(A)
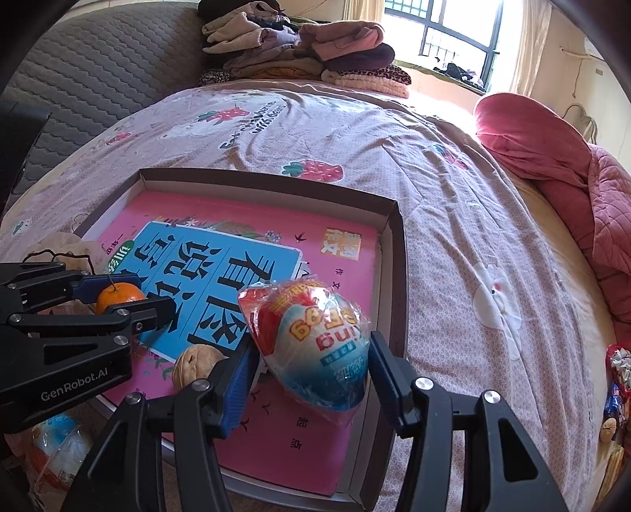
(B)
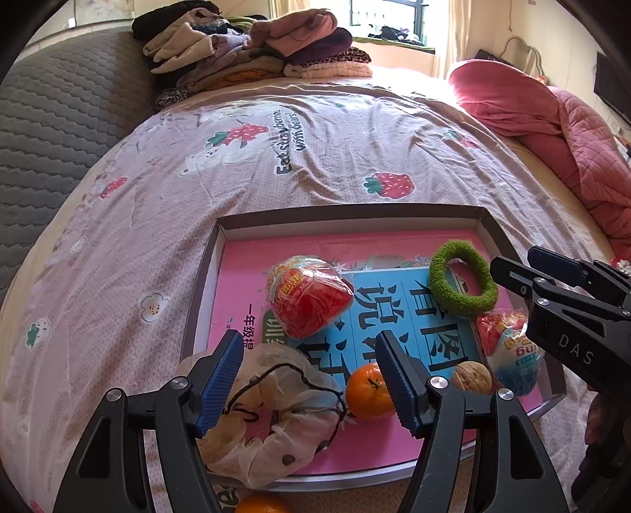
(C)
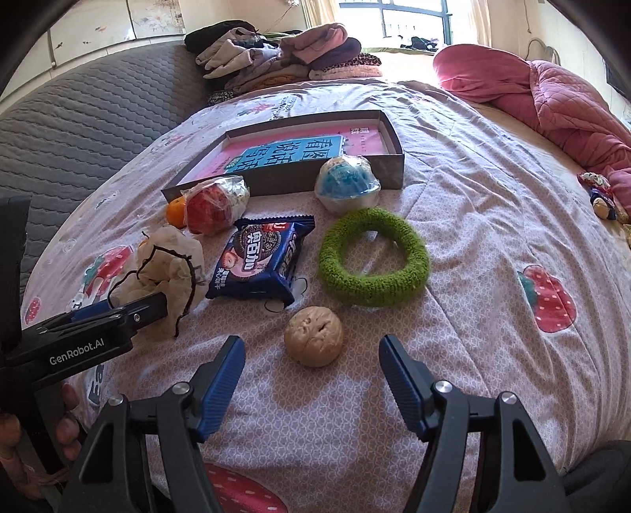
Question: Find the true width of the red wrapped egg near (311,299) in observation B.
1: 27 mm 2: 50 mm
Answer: 2

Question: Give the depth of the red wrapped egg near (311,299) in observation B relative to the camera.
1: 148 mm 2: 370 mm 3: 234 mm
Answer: 1

